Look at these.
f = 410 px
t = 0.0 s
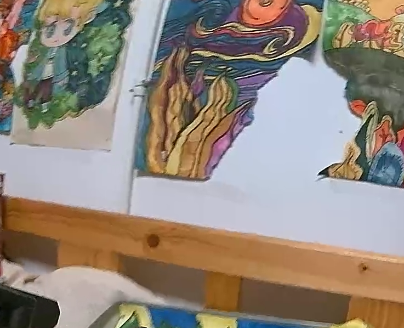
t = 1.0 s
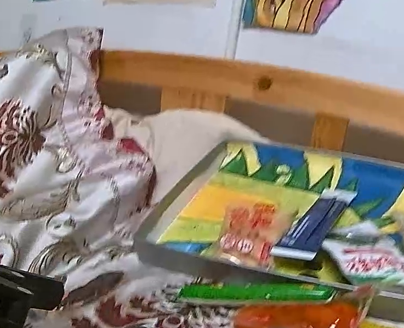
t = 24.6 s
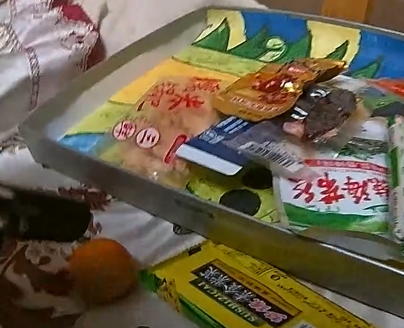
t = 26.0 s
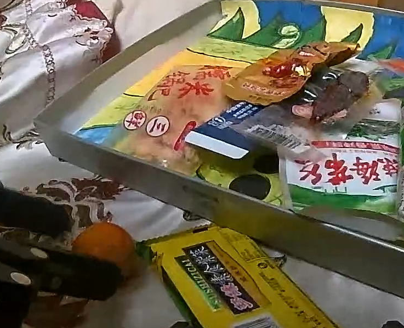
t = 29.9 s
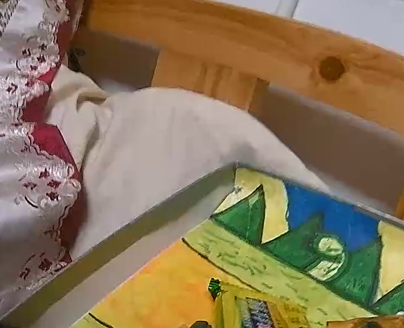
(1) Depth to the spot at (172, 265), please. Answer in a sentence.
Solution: From the viewpoint of this photo, the spot at (172, 265) is 26.6 centimeters away.
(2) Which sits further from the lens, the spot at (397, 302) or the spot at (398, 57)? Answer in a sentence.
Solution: Of the pair the spot at (398, 57) and the spot at (397, 302), the one farther out is the spot at (398, 57).
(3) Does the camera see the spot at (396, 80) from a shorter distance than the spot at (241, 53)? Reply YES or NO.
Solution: YES
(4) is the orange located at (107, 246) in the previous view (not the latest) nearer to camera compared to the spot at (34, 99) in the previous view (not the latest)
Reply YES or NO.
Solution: YES
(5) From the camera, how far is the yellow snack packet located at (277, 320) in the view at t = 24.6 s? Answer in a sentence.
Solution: The camera is separated from the yellow snack packet located at (277, 320) in the view at t = 24.6 s by 15.7 centimeters.
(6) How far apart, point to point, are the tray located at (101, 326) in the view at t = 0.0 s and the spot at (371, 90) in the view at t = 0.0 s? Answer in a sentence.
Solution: The spot at (371, 90) in the view at t = 0.0 s lies at a distance from the tray located at (101, 326) in the view at t = 0.0 s of about 49.3 centimeters.
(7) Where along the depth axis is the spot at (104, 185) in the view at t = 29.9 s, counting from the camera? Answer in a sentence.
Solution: The z-distance from the camera to the spot at (104, 185) in the view at t = 29.9 s is 29.6 centimeters.
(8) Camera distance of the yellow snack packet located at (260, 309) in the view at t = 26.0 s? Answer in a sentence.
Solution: The picture puts the yellow snack packet located at (260, 309) in the view at t = 26.0 s at a depth of 15.3 centimeters.
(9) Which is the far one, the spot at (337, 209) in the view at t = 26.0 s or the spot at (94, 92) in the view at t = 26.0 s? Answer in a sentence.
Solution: As for the spot at (337, 209) in the view at t = 26.0 s and the spot at (94, 92) in the view at t = 26.0 s, the farther away is the spot at (94, 92) in the view at t = 26.0 s.
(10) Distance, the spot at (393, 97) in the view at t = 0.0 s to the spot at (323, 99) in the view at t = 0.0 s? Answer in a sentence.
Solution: The actual distance between the spot at (393, 97) in the view at t = 0.0 s and the spot at (323, 99) in the view at t = 0.0 s is close to 10.0 centimeters.
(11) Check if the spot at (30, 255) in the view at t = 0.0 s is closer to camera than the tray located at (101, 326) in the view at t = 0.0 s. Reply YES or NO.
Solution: NO
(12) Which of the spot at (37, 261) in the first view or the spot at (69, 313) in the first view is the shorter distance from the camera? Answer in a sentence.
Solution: Between the spot at (37, 261) in the first view and the spot at (69, 313) in the first view, the one more in the foreground is the spot at (69, 313) in the first view.
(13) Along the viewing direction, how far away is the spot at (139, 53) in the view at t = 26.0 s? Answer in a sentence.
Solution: The depth at the spot at (139, 53) in the view at t = 26.0 s is 38.3 centimeters.
